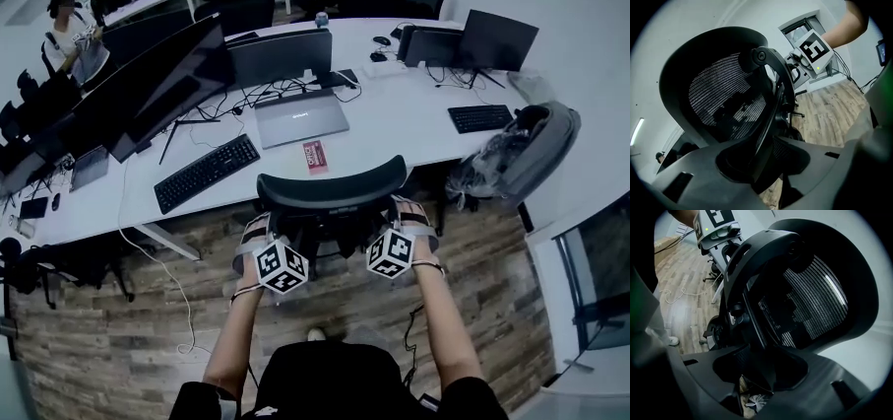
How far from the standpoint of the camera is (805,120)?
104.0 cm

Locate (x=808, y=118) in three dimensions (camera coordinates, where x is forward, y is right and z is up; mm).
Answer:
(1026, 910, -239)

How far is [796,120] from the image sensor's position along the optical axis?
3.912 ft

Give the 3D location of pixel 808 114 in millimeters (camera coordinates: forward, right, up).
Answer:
(1085, 946, -175)

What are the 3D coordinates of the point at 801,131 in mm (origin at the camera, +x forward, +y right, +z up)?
(948, 711, -462)

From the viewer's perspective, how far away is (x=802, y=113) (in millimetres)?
1201

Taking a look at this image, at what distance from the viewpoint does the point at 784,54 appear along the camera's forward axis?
1.18m

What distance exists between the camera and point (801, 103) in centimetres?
141.1

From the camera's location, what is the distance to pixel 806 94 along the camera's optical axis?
60.22 inches

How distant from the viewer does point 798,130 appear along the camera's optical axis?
1003 mm

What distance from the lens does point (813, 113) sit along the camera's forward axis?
3.316 feet

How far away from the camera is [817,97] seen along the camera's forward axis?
1.18 metres
